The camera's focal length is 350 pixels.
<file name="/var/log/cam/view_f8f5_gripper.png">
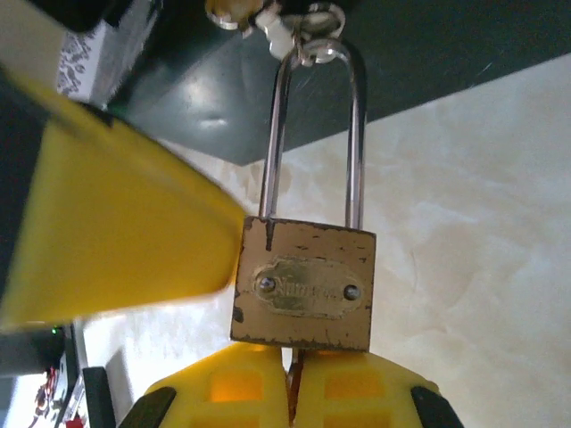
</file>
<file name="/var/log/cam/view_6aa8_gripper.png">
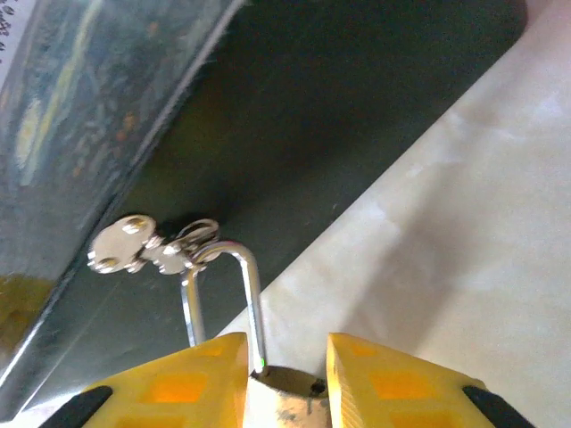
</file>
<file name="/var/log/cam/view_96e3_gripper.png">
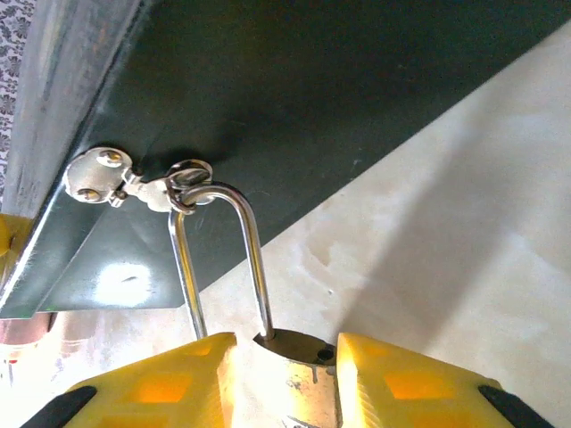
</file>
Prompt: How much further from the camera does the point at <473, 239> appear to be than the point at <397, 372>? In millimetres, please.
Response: 22 mm

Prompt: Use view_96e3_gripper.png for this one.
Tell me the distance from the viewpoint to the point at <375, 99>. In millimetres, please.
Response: 91 mm

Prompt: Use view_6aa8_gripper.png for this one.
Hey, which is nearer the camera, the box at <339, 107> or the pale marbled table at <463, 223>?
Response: the box

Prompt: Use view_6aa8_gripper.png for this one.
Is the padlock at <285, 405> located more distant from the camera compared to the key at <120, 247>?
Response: yes

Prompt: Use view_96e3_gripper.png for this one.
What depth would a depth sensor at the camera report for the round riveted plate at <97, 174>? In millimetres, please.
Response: 83 mm

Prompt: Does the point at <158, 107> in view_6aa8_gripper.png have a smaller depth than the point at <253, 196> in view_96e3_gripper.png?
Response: yes

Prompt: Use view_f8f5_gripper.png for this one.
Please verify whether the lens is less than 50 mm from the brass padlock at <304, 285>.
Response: no

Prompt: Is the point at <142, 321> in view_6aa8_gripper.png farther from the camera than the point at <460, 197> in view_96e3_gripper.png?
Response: yes

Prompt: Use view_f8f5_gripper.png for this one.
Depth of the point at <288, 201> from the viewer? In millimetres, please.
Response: 175 mm

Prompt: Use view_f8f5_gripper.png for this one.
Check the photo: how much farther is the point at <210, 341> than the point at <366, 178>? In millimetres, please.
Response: 62 mm

